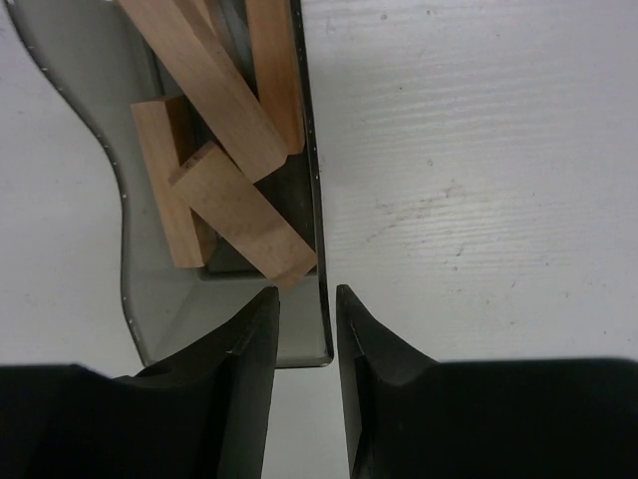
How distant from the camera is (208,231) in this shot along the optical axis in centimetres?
19.3

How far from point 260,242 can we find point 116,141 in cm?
8.5

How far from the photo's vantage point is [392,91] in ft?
0.564

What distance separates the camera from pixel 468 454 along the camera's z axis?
2.9cm

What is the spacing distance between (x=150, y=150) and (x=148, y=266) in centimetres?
7.8

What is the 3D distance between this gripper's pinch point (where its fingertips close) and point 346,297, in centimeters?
2.8

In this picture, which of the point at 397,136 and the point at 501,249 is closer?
the point at 397,136

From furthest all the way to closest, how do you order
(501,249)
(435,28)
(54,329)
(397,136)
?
(54,329)
(501,249)
(397,136)
(435,28)

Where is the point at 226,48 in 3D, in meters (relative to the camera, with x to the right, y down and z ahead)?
(-0.038, -0.078, 0.157)

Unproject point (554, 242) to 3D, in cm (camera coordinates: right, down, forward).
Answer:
(12.2, 0.0, 20.3)

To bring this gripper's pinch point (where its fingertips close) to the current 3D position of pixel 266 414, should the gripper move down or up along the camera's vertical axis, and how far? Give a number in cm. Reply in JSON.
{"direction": "down", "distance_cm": 3.1}

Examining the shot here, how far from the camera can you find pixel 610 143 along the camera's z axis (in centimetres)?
18.0

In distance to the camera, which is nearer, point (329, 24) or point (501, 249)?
point (329, 24)

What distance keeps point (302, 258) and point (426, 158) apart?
0.075 metres

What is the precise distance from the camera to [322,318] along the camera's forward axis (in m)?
0.226

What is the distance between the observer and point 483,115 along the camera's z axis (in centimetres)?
17.5

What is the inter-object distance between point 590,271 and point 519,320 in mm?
45

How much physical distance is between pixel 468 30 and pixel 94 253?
0.699ft

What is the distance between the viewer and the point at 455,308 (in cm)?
22.3

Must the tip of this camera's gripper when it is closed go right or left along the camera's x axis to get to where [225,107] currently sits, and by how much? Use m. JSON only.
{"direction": "left", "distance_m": 0.028}

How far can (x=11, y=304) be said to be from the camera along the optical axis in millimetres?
230

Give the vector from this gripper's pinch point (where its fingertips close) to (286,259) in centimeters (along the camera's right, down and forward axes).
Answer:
(-1.1, -1.1, 3.5)

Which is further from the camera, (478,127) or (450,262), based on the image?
(450,262)

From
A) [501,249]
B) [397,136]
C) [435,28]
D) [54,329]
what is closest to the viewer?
[435,28]

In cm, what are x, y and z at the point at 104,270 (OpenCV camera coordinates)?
(-12.1, 1.6, 21.8)

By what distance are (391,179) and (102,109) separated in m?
0.138

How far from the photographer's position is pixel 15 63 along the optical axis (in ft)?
0.558
